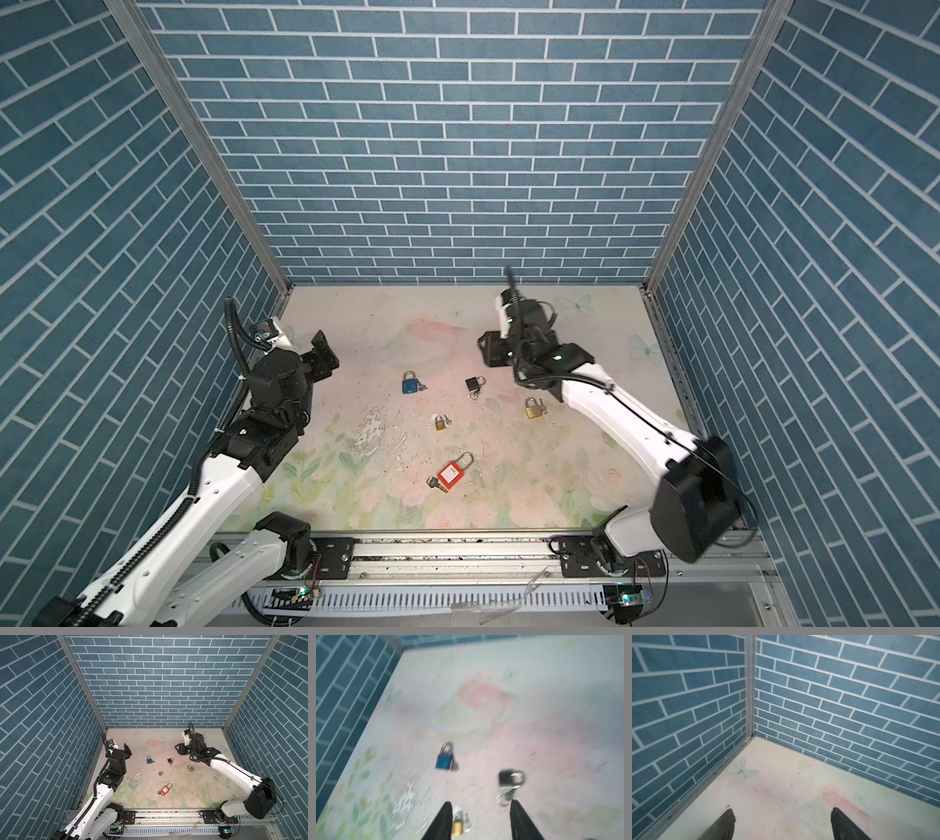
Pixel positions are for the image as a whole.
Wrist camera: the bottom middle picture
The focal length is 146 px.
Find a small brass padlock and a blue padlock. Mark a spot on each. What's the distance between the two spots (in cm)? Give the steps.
Small brass padlock: pixel (457, 827), depth: about 30.2 cm
Blue padlock: pixel (443, 761), depth: about 36.0 cm
Difference in the image plane: about 12.1 cm
Depth difference = 36.0 - 30.2 = 5.8 cm
Distance = sqrt(difference in the image plane^2 + depth difference^2) = sqrt(12.1^2 + 5.8^2) = 13.4 cm
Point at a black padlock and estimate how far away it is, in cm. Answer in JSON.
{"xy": [509, 779], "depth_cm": 29.2}
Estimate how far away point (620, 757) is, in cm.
24.8
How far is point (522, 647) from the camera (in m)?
0.416
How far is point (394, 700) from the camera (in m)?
0.560
